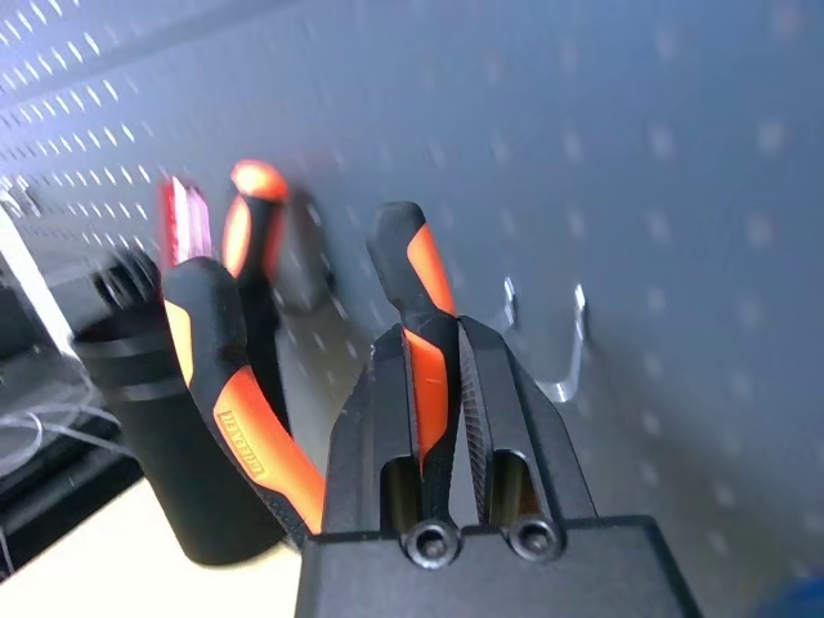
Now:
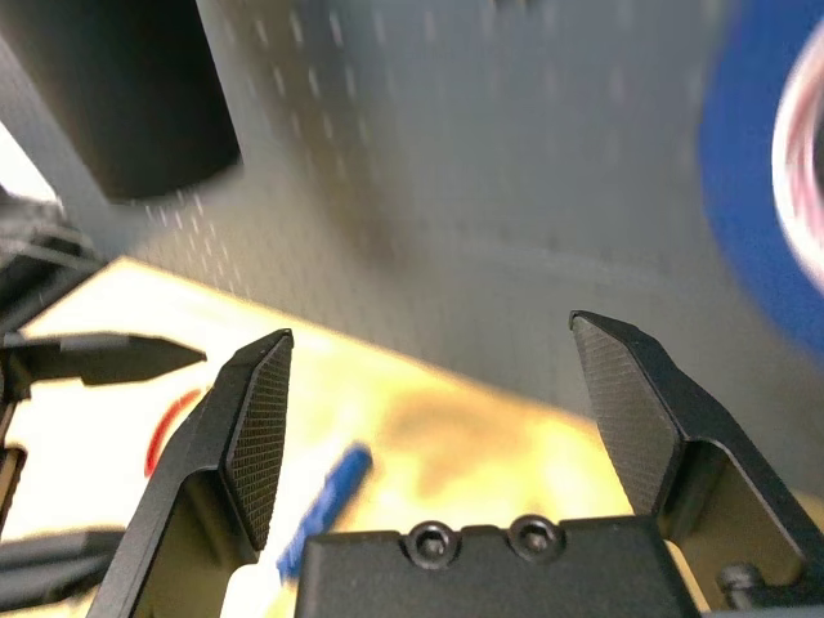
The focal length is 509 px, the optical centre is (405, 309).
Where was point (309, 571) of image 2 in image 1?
on the gripper
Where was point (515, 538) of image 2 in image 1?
on the gripper
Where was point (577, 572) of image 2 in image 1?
on the gripper
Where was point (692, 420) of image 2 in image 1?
on the gripper
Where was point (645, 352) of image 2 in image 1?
on the gripper
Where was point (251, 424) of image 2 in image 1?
on the gripper
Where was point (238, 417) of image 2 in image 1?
on the gripper
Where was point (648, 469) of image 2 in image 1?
on the gripper
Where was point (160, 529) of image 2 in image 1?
on the gripper
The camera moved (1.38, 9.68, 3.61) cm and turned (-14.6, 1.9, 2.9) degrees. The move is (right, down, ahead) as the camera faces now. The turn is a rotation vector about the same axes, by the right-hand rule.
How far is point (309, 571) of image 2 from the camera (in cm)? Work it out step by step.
Same point in image 1: it moves with the camera, so can't triangulate
Depth ≈ 6.3 cm
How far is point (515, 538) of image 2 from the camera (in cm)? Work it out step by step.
Same point in image 1: it moves with the camera, so can't triangulate
Depth ≈ 6.3 cm
